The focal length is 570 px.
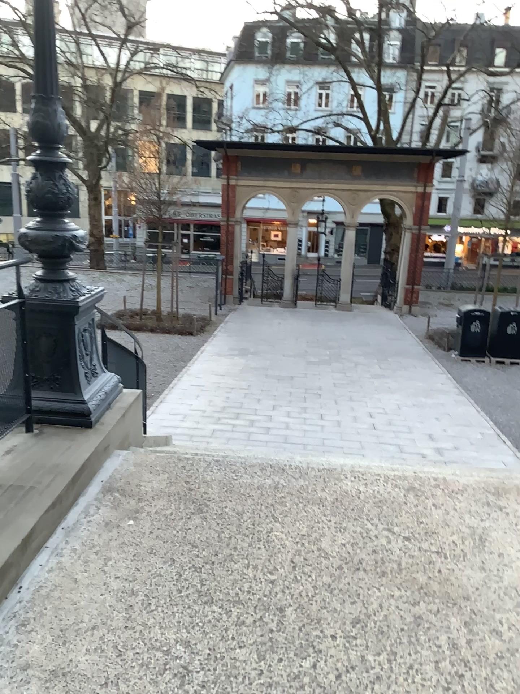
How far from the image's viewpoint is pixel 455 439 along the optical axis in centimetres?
444

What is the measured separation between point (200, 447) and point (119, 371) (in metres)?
0.98

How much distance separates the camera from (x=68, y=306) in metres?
3.38

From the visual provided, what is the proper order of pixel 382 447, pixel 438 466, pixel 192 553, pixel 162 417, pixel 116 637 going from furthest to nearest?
pixel 162 417
pixel 382 447
pixel 438 466
pixel 192 553
pixel 116 637

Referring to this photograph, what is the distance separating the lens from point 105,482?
315 centimetres

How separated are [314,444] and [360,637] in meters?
2.24

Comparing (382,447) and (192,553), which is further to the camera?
(382,447)

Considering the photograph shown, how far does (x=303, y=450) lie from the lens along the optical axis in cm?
424

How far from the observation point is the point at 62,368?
11.4 ft

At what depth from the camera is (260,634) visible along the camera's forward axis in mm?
2107

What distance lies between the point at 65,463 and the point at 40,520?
1.54ft

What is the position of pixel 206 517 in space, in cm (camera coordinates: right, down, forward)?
(-26, 89, 286)

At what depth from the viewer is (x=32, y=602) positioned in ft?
7.27

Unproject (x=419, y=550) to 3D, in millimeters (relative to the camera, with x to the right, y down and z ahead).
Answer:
(744, 975, 2652)

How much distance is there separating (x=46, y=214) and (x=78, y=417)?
121cm

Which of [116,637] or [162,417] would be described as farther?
[162,417]

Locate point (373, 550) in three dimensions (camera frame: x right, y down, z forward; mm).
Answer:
(529, 971, 2641)

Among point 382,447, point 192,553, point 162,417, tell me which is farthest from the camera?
point 162,417

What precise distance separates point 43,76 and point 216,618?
2.96 meters

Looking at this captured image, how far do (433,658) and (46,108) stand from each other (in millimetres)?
3308

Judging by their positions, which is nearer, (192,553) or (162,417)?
(192,553)

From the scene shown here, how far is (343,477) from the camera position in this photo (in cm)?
333

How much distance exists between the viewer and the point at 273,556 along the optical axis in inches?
101
